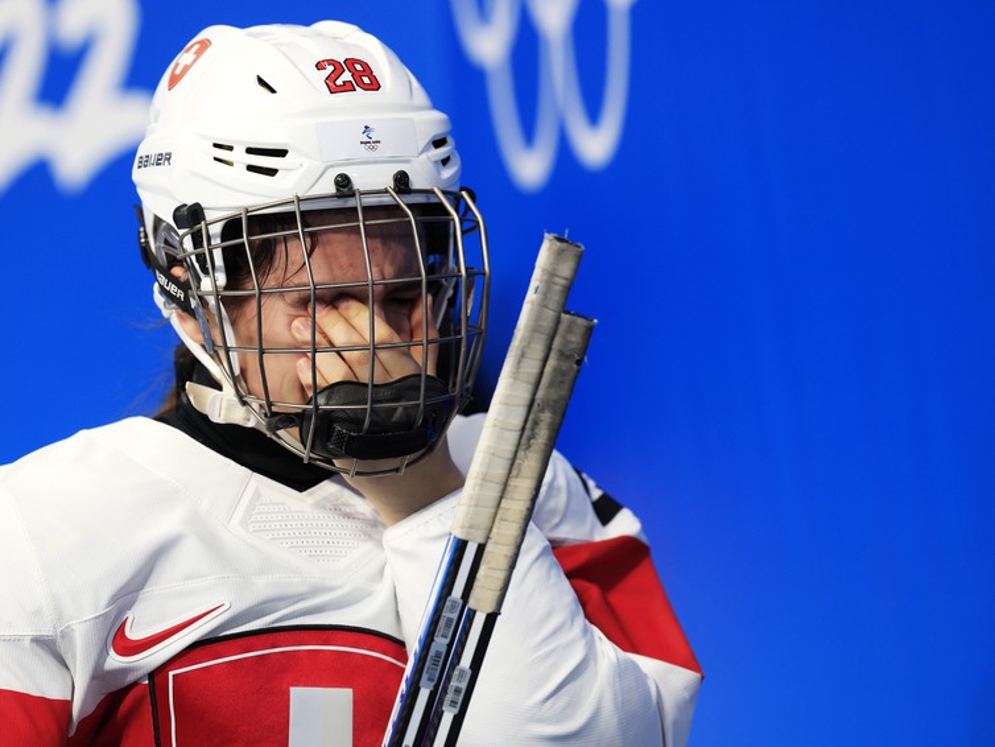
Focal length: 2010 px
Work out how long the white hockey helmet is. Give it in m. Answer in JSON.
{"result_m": 0.33}

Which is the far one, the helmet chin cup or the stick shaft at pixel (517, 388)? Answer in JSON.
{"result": "helmet chin cup"}

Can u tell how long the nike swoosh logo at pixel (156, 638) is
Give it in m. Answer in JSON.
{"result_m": 0.08}

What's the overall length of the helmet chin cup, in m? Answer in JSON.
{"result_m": 0.10}

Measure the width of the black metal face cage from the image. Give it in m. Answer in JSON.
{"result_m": 0.20}

